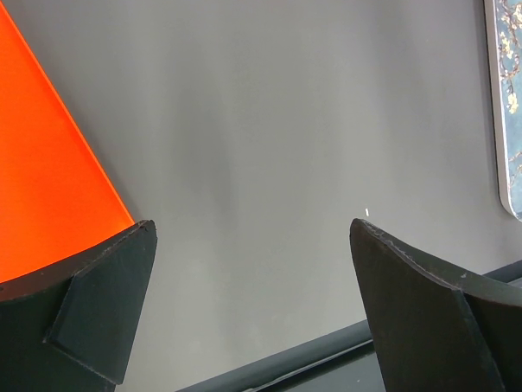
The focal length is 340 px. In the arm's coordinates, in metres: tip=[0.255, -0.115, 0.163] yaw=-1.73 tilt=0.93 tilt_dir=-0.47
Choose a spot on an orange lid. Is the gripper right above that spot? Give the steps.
Orange lid: pixel (44, 202)
Going straight down, the gripper lands at: (186, 206)
Gap right in the image ≈ -0.105 m
Gap up in the image ≈ 0.006 m
Image right, in the arm's axes = (cos(yaw), sin(yaw)) = (cos(-1.73), sin(-1.73)) = (-0.159, -0.987)
Image up, in the arm's axes = (-sin(yaw), cos(yaw)) = (0.987, -0.159)
Move = gap right · image right + gap up · image up = -0.105 · (-0.159, -0.987) + 0.006 · (0.987, -0.159) = (0.023, 0.103) m
New position = tip + move = (0.255, -0.115) + (0.023, 0.103) = (0.278, -0.012) m
Distance to move = √(0.023² + 0.103²) = 0.106 m
Lined up (within 0.02 m)? 0.106 ≥ 0.02, so no
